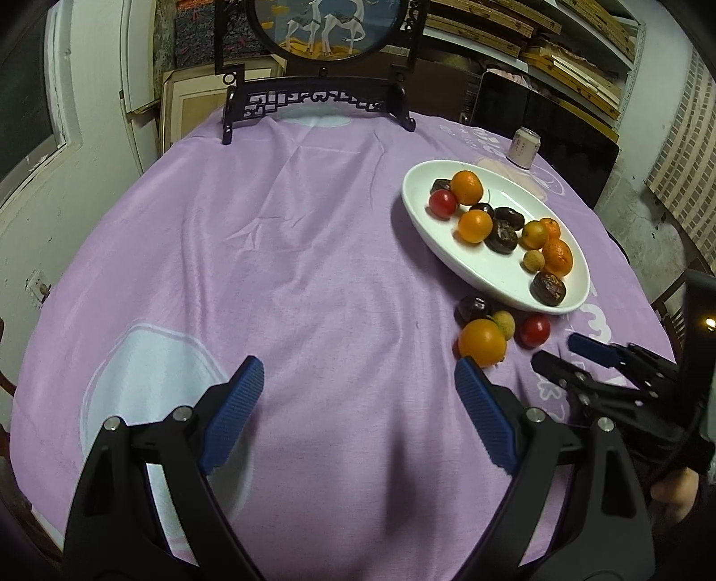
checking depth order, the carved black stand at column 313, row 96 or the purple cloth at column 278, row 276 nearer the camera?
the purple cloth

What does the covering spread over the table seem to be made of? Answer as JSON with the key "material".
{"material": "fabric"}

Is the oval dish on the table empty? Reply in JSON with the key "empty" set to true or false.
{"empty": false}

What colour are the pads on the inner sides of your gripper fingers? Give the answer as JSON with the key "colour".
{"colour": "blue"}

